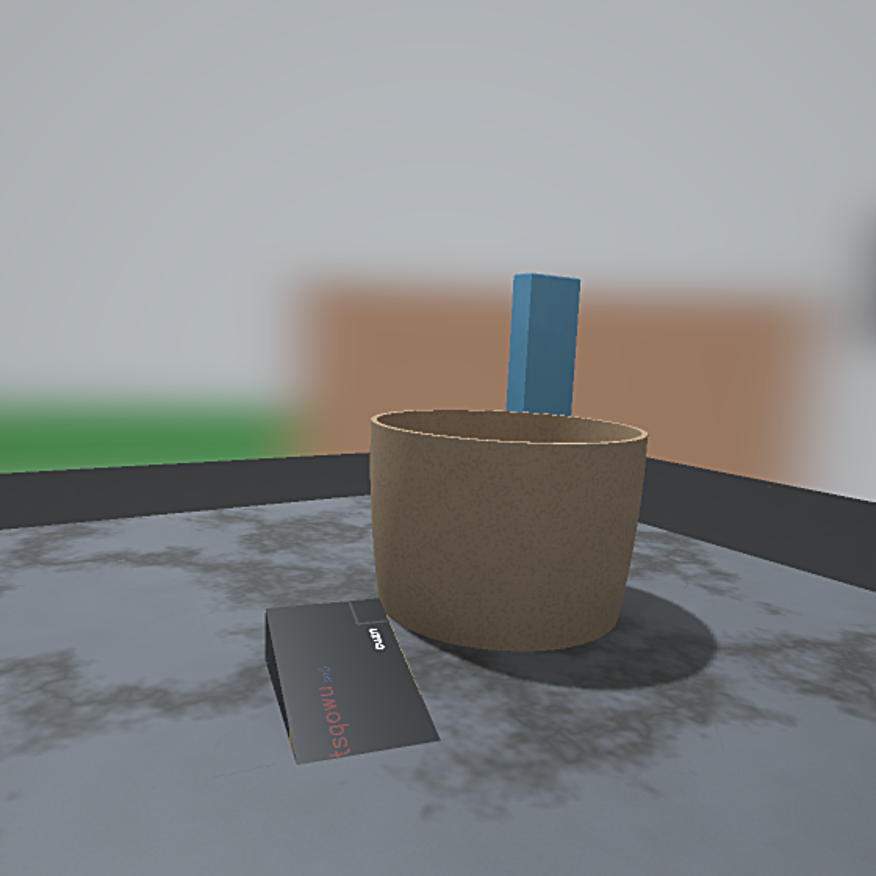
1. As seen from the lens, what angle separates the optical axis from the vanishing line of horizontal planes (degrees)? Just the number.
8
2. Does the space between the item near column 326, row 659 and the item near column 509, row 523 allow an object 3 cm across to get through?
no
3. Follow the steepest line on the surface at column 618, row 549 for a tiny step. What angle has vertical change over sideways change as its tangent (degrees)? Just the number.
85
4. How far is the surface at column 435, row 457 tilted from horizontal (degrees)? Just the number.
90
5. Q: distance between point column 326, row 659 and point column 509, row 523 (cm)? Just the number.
8
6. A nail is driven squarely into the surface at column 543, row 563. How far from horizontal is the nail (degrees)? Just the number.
5
